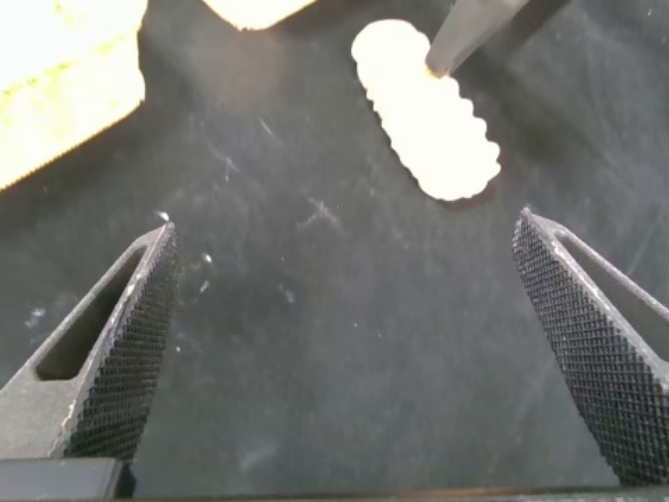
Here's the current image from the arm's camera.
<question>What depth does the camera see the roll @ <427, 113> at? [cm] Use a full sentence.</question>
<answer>The roll @ <427, 113> is at a depth of 31.2 cm.</answer>
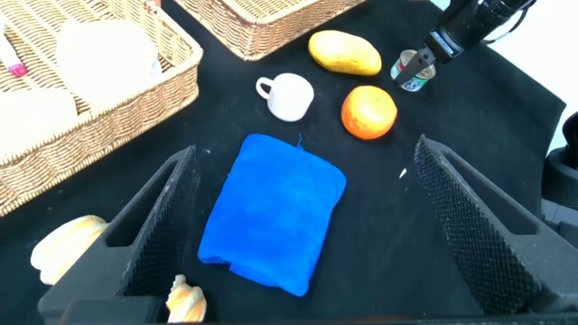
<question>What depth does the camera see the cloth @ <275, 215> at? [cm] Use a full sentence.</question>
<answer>The cloth @ <275, 215> is at a depth of 28.8 cm.</answer>
